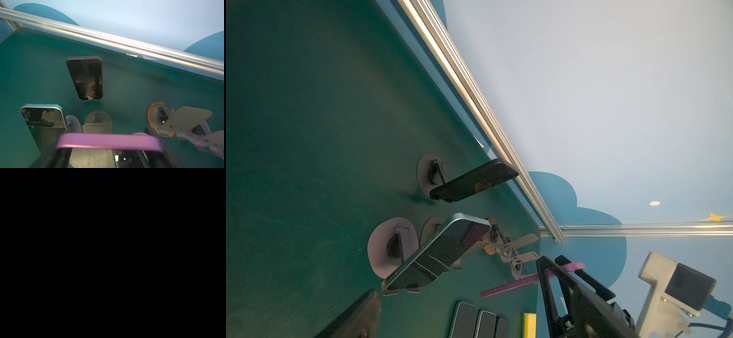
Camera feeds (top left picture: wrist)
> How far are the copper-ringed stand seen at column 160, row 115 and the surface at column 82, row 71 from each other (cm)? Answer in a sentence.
The distance is about 25.5 centimetres.
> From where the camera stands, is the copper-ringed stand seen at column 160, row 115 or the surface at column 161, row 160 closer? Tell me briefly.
Closer: the surface at column 161, row 160
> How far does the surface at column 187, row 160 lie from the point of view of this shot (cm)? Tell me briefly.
27.4 centimetres, roughly.
